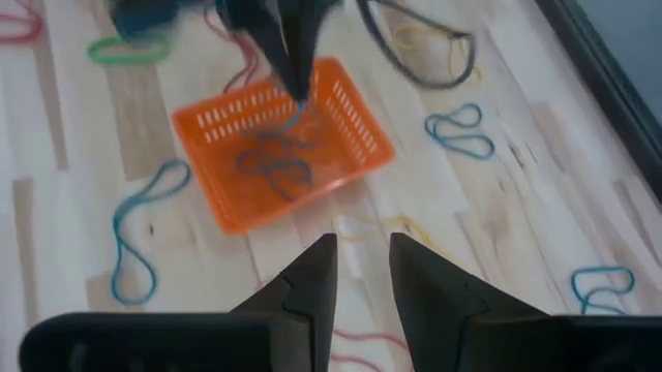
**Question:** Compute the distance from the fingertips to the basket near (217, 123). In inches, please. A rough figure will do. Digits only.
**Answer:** 9

